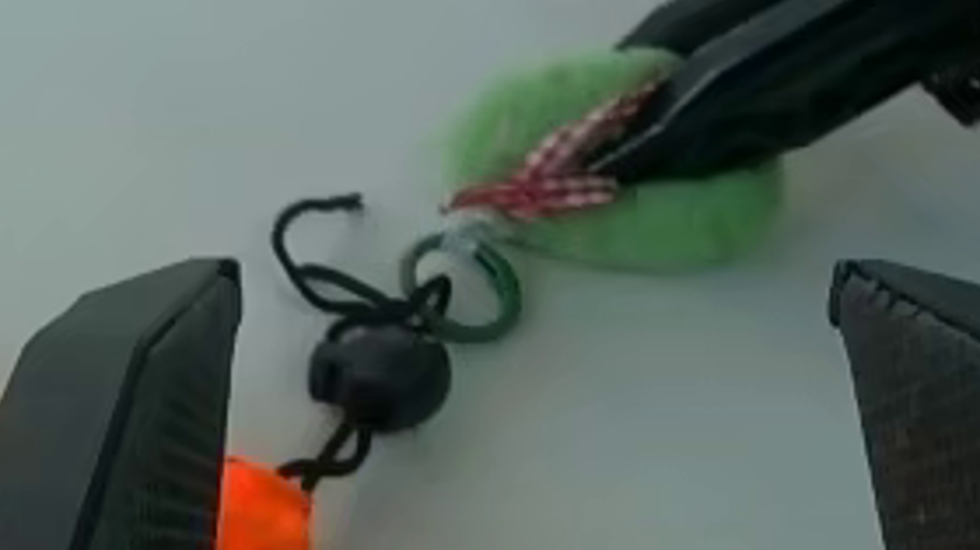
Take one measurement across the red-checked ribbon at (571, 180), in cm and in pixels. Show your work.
Physical span ≈ 1.5 cm
Edges: (546, 134), (586, 208)
Span in the image = sqrt((586 - 546)^2 + (208 - 134)^2) = 84 px
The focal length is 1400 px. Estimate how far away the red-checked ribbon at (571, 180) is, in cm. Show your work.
Depth = focal length * physical span / span in the image = 1400 * 1.5 / 84 = 25.0 cm
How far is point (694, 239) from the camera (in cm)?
25.2
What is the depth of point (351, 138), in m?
0.26
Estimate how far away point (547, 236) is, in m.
0.25
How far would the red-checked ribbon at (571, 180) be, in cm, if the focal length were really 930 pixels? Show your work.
Depth = focal length * physical span / span in the image = 930 * 1.5 / 84 = 16.6 cm
